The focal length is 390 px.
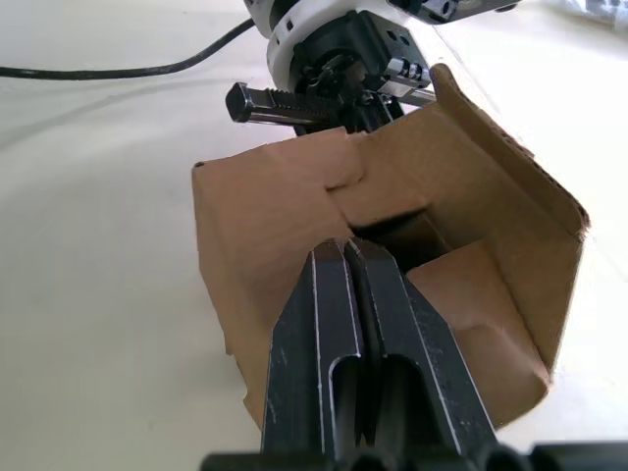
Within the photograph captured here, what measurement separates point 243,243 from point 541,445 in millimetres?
79

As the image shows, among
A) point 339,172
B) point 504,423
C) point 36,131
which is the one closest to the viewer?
point 504,423

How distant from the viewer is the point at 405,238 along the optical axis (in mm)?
124

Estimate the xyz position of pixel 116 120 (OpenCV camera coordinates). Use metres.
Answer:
(-0.111, -0.063, 0.218)

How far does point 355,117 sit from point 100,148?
5.40 inches

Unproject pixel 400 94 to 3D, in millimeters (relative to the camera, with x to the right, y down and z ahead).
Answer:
(39, -61, 171)

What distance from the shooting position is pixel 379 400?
65 mm

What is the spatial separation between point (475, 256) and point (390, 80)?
89 mm

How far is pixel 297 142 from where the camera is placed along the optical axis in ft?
0.42

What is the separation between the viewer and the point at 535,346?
9.6cm

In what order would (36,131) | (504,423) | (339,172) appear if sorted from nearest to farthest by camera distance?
(504,423) → (339,172) → (36,131)

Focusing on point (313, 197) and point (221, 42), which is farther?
point (221, 42)

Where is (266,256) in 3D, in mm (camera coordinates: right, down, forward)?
(-12, 7, 106)

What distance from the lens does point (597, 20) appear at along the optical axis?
0.38 meters

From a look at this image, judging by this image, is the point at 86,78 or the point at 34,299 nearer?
the point at 34,299

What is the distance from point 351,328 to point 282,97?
11.7 cm

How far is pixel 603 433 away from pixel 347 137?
0.518 ft

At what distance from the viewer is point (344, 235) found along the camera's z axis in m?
0.11

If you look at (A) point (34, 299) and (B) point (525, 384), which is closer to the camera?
(B) point (525, 384)

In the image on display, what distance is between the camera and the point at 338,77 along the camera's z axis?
17.0 centimetres

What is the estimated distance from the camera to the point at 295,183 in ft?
0.39

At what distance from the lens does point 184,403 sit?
141 millimetres

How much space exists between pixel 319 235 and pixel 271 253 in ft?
0.05
